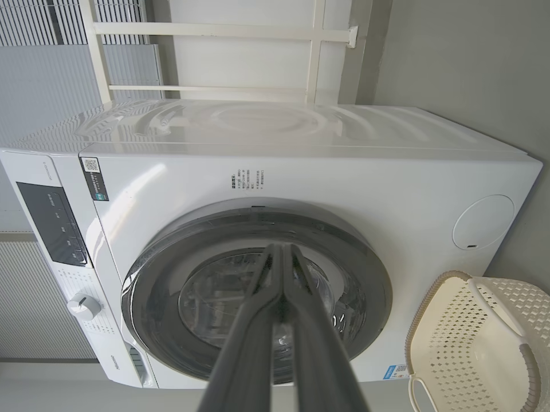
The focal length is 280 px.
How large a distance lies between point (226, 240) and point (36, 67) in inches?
46.78

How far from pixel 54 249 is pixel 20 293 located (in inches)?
63.59

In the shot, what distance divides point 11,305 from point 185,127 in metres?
1.947

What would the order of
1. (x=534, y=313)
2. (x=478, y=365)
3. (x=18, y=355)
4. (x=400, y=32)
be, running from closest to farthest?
(x=534, y=313), (x=478, y=365), (x=400, y=32), (x=18, y=355)

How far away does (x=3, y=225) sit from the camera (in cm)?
135.1

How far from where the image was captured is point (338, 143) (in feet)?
1.379

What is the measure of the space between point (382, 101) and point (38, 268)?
184.7 cm

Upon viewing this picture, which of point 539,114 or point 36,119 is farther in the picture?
point 36,119

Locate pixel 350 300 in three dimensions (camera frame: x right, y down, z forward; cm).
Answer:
(12.8, 15.9, 47.0)

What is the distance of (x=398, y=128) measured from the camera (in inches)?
19.81

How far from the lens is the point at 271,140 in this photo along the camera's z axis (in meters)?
0.426

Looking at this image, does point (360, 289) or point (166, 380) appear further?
point (166, 380)

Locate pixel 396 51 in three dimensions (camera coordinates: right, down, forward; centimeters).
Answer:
(38.3, -48.7, 86.5)

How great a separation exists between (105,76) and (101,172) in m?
0.806

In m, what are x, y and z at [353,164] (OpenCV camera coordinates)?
(0.107, -0.056, 0.378)

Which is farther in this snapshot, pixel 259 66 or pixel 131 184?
pixel 259 66

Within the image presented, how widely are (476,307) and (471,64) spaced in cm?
48.7

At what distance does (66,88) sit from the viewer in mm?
1057

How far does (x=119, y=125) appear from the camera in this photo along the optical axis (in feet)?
1.555

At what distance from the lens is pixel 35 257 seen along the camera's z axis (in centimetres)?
143.0

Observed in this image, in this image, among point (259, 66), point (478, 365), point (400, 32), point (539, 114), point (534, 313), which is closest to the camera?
point (534, 313)

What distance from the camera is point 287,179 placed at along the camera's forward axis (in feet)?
1.265

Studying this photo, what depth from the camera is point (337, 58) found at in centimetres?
103.3
